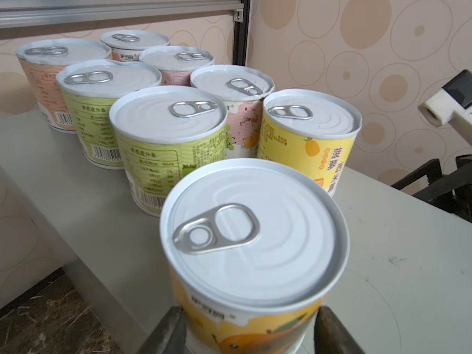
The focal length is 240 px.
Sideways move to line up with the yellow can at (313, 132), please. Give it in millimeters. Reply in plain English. About 46mm to the right.
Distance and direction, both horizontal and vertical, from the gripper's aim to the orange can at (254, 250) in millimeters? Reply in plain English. Needs 3mm to the right and 32mm up to point at the orange can at (254, 250).
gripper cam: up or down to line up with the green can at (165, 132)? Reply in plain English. Looks like up.
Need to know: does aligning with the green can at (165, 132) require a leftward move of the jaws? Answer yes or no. Yes.
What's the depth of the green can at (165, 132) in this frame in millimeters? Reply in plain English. That's 143mm.
